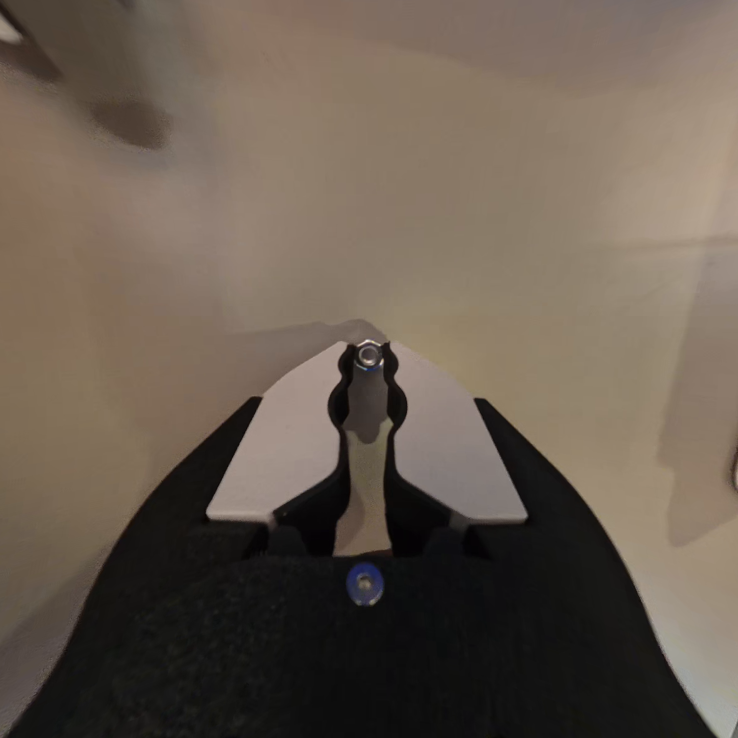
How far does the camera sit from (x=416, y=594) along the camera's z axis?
4.8cm

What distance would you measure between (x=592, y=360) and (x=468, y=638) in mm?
178

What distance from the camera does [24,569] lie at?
0.146 metres

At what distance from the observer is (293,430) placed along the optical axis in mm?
83

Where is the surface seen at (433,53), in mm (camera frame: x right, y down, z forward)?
(27, -130, 127)

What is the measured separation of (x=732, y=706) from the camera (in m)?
0.281

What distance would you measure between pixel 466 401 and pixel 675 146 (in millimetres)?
182

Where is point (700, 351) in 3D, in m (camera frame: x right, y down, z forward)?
(0.199, -0.011, 0.186)

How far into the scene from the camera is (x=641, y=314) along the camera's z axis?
0.569ft

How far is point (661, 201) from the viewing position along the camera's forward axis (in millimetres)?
159

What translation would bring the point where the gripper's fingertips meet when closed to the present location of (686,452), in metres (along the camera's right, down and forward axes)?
(0.209, 0.064, 0.059)

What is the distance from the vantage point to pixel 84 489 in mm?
143

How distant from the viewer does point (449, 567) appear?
51mm

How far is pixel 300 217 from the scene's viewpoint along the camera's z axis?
0.134 m

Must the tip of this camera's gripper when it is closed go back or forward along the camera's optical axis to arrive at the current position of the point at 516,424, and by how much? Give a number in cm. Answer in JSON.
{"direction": "forward", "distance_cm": 3.3}

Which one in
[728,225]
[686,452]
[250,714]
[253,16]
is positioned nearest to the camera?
[250,714]

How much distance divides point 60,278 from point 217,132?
0.280 ft

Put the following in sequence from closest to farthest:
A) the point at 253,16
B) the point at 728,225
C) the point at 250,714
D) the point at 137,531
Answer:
the point at 250,714 < the point at 137,531 < the point at 253,16 < the point at 728,225

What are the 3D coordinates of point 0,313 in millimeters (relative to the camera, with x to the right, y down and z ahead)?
(-146, -22, 123)

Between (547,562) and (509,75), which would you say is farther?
(509,75)

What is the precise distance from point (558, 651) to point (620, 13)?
231 mm

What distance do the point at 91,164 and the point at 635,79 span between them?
0.236 m

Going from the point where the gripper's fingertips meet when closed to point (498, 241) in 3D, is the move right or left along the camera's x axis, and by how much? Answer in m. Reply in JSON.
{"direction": "right", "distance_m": 0.064}

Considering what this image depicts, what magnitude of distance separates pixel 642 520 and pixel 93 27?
37.3 centimetres

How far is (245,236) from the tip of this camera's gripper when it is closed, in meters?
0.071

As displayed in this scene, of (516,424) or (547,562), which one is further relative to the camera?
(516,424)
